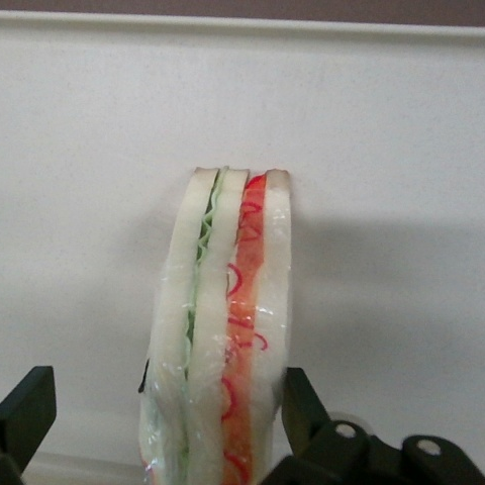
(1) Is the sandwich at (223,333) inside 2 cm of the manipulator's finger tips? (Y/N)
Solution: N.
